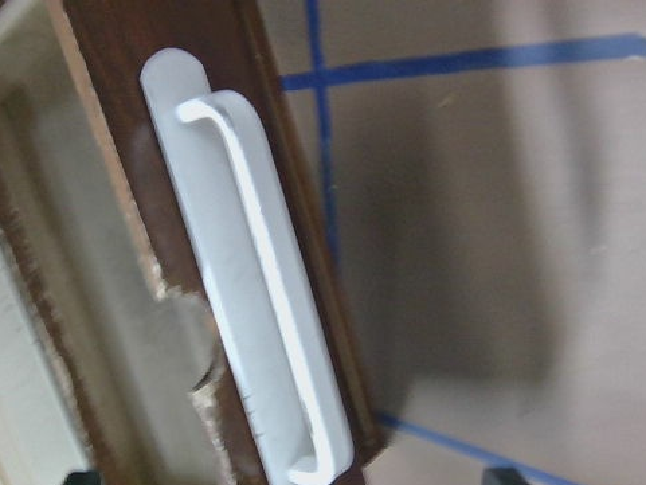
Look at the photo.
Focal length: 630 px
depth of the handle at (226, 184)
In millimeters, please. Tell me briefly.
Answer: Depth: 251 mm.
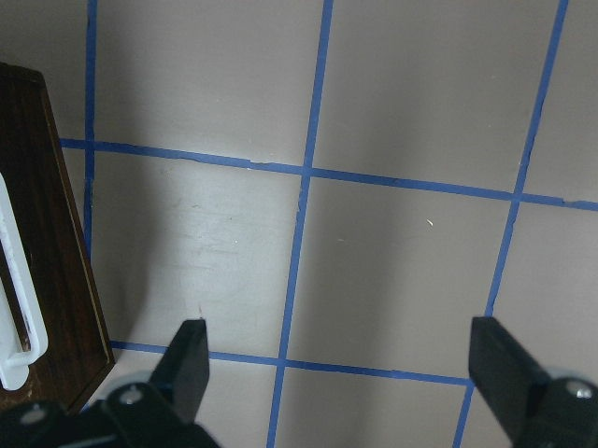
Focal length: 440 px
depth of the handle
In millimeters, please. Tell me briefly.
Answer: Depth: 343 mm.
